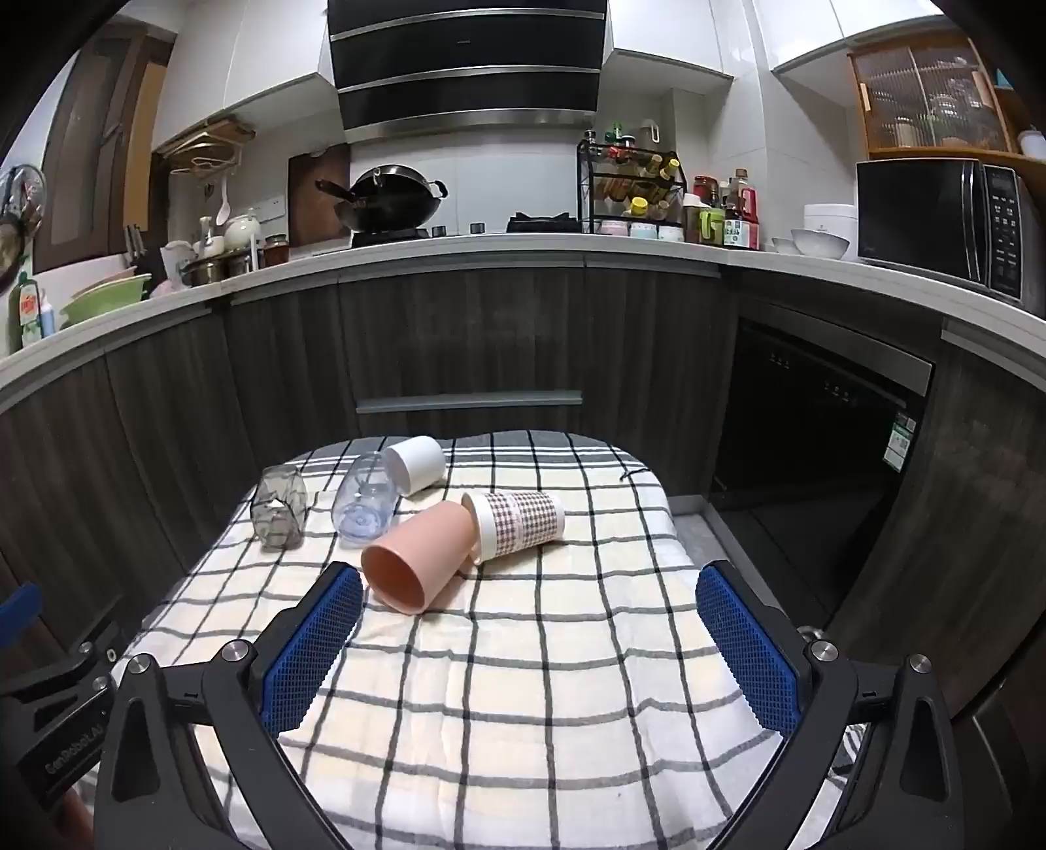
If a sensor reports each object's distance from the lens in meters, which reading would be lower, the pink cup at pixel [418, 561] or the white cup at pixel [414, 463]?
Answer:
the pink cup
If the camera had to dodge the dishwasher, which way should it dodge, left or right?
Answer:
left
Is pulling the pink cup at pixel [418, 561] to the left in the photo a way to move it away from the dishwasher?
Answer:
yes
